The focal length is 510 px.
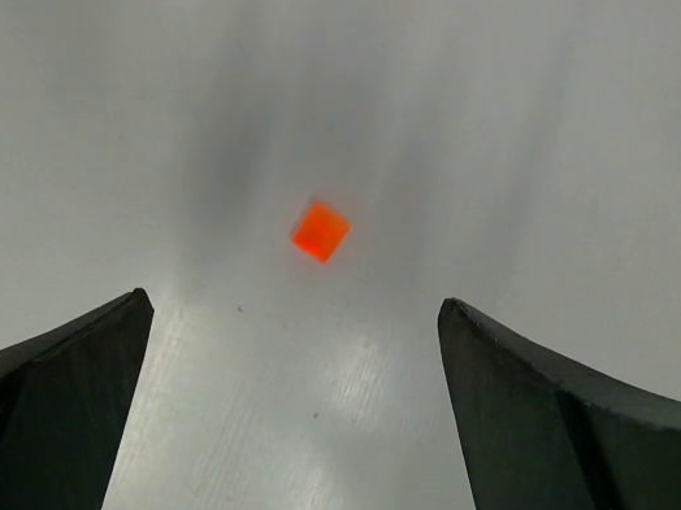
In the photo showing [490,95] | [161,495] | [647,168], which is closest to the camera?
[161,495]

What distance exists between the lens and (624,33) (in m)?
0.37

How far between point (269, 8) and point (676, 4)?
0.961 ft

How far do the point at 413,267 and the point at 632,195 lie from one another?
0.17m

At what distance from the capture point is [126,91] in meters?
0.30

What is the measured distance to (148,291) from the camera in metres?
0.31

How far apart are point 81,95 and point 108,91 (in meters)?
0.02

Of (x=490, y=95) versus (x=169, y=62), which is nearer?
(x=169, y=62)

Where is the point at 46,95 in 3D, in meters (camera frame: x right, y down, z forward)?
(-0.176, -0.096, 0.292)

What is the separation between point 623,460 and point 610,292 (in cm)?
35.0

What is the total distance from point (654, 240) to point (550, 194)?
91mm

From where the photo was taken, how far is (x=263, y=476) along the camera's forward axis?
333 millimetres

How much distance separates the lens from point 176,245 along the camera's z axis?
0.31 meters

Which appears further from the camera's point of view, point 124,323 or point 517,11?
point 517,11

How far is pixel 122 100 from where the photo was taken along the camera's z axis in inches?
11.86

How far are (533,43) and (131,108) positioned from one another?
0.27 metres

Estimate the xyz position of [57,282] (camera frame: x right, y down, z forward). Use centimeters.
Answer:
(-17.2, 1.7, 30.0)

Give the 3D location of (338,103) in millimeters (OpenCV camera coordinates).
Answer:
(-1, -98, 328)

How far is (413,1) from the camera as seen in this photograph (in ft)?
1.09

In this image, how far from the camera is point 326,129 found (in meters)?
0.33

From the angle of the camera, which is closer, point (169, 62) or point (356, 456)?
point (169, 62)

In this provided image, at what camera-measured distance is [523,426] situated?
0.09 metres

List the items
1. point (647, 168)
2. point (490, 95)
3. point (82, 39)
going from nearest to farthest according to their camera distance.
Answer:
point (82, 39) → point (490, 95) → point (647, 168)
